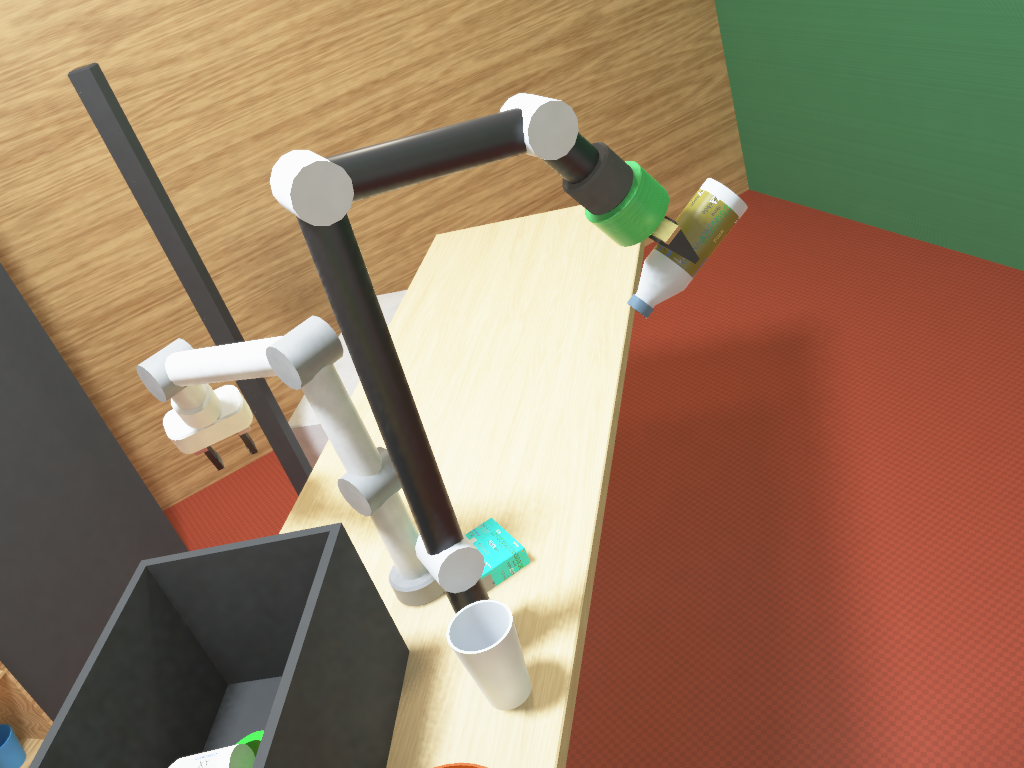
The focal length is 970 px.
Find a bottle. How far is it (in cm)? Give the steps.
Pixel: (702, 237)
Opposite edges: (637, 310), (729, 190)
Size in the image = sqrt((729 - 637)^2 + (310 - 190)^2) = 151 px
Physical size ≈ 16.6 cm
Distance from the camera = focal length * physical size / size in the image = 970 * 16.6 / 151 = 106.6 cm
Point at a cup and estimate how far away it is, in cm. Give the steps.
Pixel: (494, 662)
Opposite edges: (466, 607), (526, 698)
Size in the image = sqrt((526 - 466)^2 + (698 - 607)^2) = 109 px
Physical size ≈ 12.1 cm
Distance from the camera = focal length * physical size / size in the image = 970 * 12.1 / 109 = 107.7 cm
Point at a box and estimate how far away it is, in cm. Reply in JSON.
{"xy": [497, 552], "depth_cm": 126.7}
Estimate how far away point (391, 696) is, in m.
1.129
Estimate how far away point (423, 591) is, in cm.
125.5
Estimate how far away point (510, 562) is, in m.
1.257
